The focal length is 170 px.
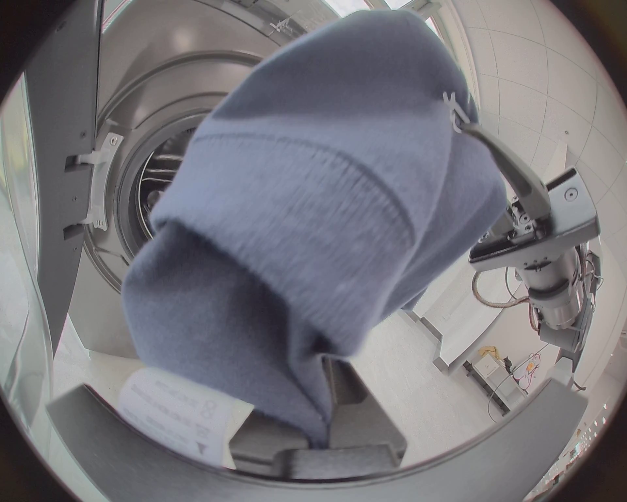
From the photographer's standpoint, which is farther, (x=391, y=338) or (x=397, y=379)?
(x=391, y=338)

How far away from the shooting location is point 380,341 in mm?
1125

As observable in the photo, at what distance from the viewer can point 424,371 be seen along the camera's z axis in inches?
40.97

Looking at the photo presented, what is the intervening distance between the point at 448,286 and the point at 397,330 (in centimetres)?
107.4

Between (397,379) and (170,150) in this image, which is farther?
(397,379)

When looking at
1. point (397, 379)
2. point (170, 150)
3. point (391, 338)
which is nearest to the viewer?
point (170, 150)

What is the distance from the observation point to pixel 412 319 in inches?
80.39

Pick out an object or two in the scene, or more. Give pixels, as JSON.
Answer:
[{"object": "hem", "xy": [293, 262]}, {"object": "white care tag", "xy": [176, 413]}]

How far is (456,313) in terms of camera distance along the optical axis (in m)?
1.797

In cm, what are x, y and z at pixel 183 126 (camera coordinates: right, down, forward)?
(-15.3, -14.6, 14.0)

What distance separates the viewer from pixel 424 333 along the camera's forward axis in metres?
1.797

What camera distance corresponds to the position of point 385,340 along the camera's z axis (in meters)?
1.179

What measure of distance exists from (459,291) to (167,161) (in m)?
2.898

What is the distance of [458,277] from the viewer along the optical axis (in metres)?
1.807

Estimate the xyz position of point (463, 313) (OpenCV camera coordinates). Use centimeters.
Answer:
(197.7, 84.2, 169.7)

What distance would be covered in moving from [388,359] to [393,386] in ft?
0.733

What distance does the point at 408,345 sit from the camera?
1.305 metres
